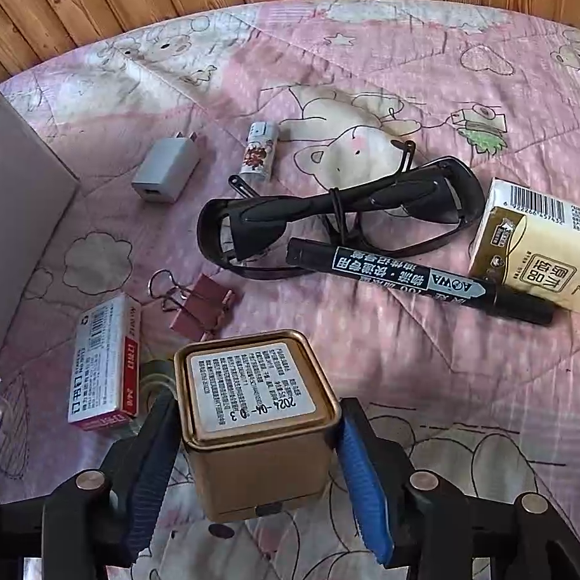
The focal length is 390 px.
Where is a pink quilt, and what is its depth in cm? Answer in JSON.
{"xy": [423, 73], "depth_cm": 24.1}
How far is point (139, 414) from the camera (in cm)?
18.7
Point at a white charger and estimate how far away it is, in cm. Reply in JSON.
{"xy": [173, 159], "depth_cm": 23.7}
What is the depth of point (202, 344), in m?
0.14
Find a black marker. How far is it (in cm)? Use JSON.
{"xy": [406, 276], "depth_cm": 16.6}
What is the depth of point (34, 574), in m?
0.16
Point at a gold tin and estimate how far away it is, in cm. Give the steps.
Location: (250, 468)
Opposite edges: (183, 436), (340, 413)
Size in pixels = √((340 − 183)² + (436 − 413)²) = 159 px
Physical size ≈ 4.5 cm
Distance = focal length × physical size / size in pixels = 390 × 4.5 / 159 = 11.0 cm
